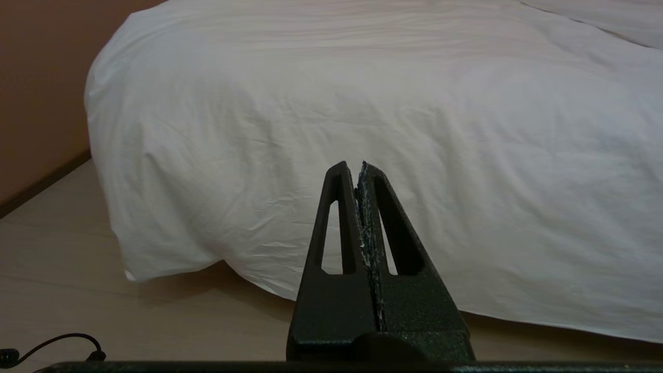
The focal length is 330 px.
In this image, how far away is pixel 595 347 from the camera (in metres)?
0.755

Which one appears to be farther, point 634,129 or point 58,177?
point 58,177

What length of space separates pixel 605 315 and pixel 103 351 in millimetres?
1039

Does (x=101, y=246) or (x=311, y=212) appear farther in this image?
(x=101, y=246)

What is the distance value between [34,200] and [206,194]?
1029 mm

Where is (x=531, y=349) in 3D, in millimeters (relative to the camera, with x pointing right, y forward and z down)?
(453, 754, 371)

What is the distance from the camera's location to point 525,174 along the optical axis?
1.768ft

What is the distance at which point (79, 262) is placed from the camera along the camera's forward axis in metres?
0.966

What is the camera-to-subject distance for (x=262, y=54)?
25.22 inches

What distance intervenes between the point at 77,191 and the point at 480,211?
1.389m

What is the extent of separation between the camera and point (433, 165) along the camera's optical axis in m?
0.561

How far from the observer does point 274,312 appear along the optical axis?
0.844 m

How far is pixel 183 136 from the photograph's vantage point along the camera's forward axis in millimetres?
600

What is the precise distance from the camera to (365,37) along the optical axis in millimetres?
786

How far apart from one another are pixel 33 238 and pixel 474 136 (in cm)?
129.1

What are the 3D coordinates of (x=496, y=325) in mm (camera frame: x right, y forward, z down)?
(392, 791, 331)
